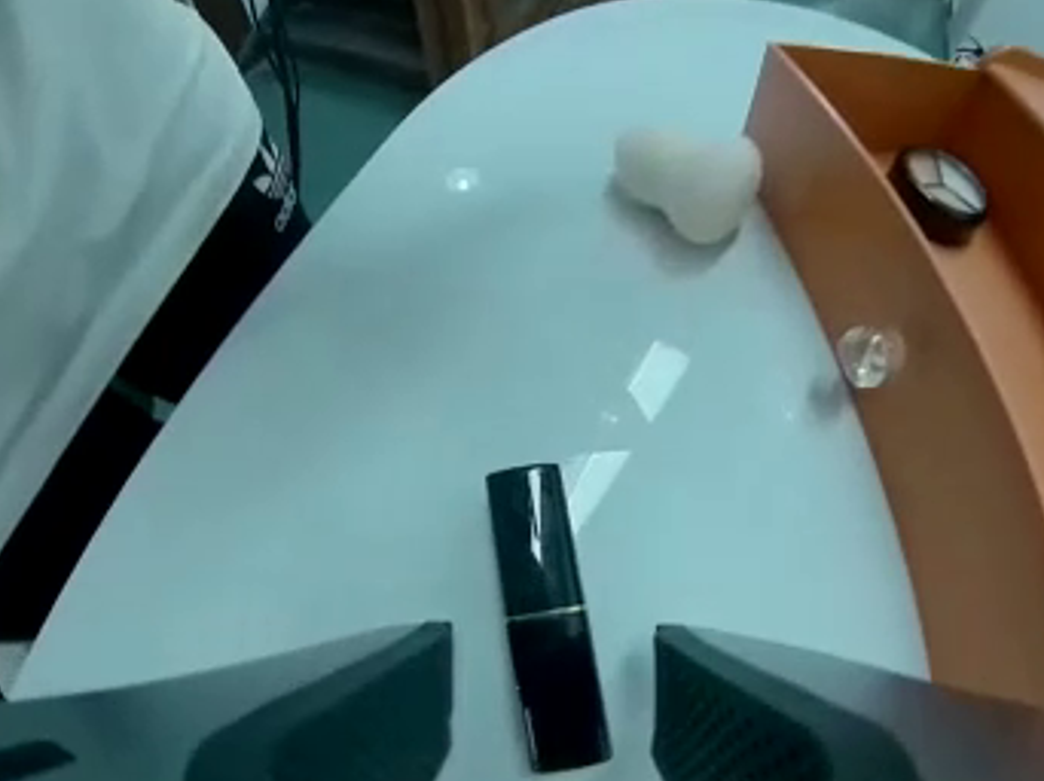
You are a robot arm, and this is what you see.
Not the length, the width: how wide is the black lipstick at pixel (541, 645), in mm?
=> Around 19 mm, I'd say.
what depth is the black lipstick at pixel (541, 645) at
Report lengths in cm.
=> Estimated at 10.9 cm.
